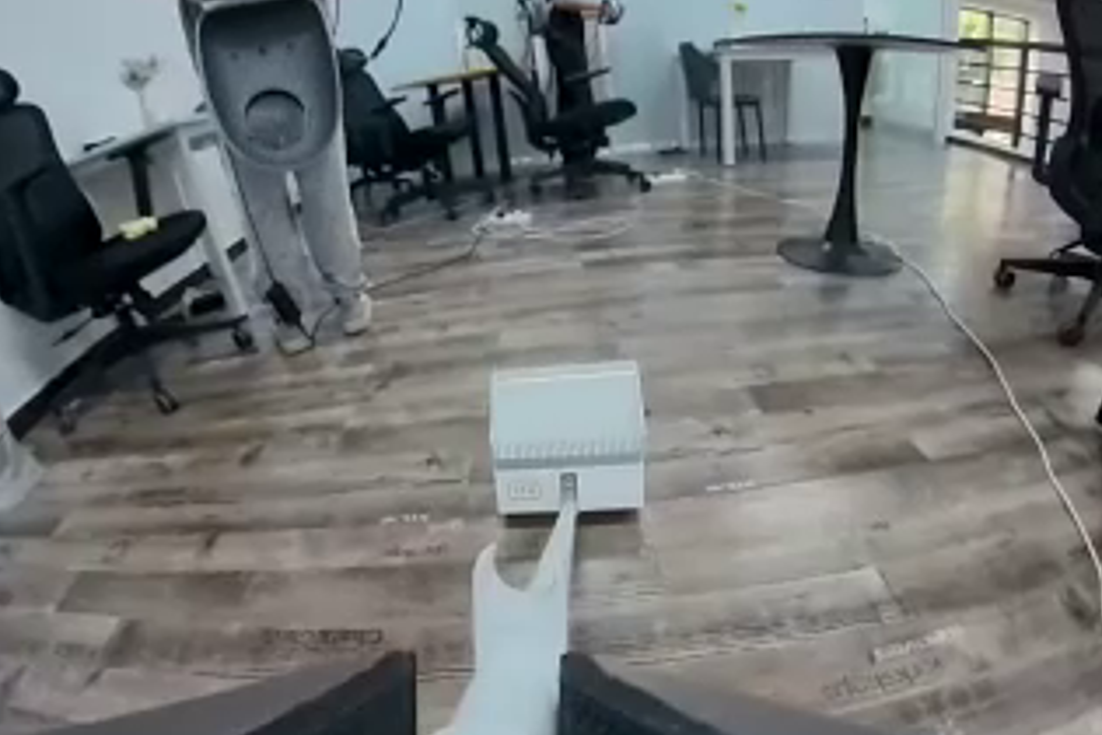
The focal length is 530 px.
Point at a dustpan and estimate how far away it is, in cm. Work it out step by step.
Pixel: (568, 435)
Edges: (491, 442), (645, 436)
Size in pixels = sqrt((645 - 491)^2 + (442 - 436)^2) = 154 px
Real size: about 21.6 cm
Distance = focal length * real size / size in pixels = 530 * 21.6 / 154 = 74.3 cm
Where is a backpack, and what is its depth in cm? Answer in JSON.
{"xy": [239, 19], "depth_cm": 102.3}
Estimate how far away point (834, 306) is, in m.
1.29
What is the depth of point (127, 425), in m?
1.29
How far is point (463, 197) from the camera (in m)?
3.01
